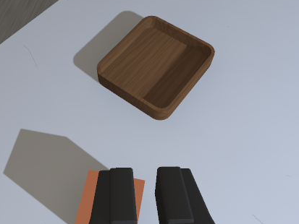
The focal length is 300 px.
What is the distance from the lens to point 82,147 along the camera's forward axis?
10.53 inches

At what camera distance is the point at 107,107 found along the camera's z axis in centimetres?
29.0

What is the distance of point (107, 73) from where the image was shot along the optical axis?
307 mm

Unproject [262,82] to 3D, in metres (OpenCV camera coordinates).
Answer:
(0.112, -0.029, 0.315)

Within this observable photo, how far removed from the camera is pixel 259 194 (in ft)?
0.843

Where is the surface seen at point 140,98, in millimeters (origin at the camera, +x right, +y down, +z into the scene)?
(-8, -12, 277)

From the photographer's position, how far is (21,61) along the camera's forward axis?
12.27 inches

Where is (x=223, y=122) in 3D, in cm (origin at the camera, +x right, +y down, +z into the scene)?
(6.9, 1.0, 28.9)

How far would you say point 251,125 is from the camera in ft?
0.950

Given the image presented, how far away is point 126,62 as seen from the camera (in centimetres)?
31.5

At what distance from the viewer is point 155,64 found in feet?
1.035

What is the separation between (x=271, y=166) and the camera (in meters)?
0.270
